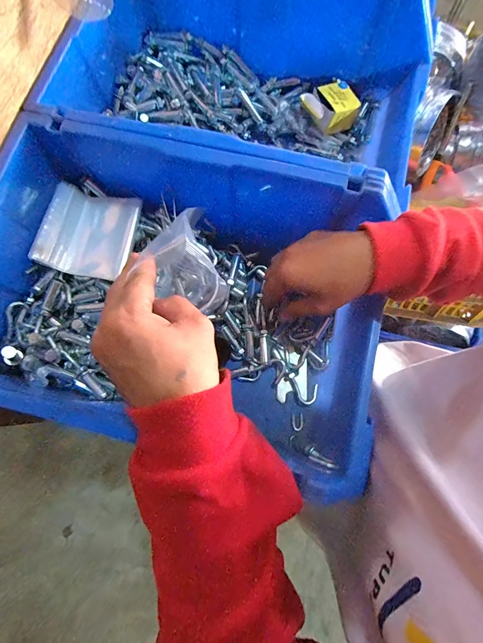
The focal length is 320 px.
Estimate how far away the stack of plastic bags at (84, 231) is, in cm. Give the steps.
Endpoints: (40, 223), (133, 244)
True size: about 11.7 cm
Size in pixels = sqrt((133 - 40)^2 + (244 - 223)^2) = 95 px
Distance = focal length * true size / size in pixels = 320 * 11.7 / 95 = 39.4 cm
